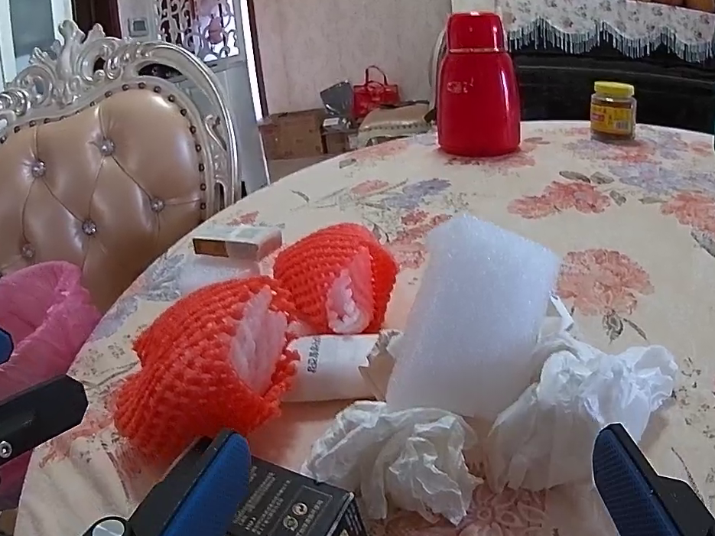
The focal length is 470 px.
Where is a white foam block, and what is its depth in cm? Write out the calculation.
Pixel: (486, 285)
Edge pixels: (451, 411), (500, 228)
Span in pixels = √((500 - 451)² + (411 - 228)²) = 189 px
Physical span ≈ 8.3 cm
Distance = focal length × physical span / span in pixels = 470 × 8.3 / 189 = 20.6 cm
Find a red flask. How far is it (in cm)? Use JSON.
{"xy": [478, 89], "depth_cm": 66.3}
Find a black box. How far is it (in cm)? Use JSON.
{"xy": [299, 531], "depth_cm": 15.8}
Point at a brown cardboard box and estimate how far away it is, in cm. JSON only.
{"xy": [290, 134], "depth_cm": 388.5}
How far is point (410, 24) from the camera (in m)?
3.49
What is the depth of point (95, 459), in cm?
22.9
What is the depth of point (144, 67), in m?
0.60
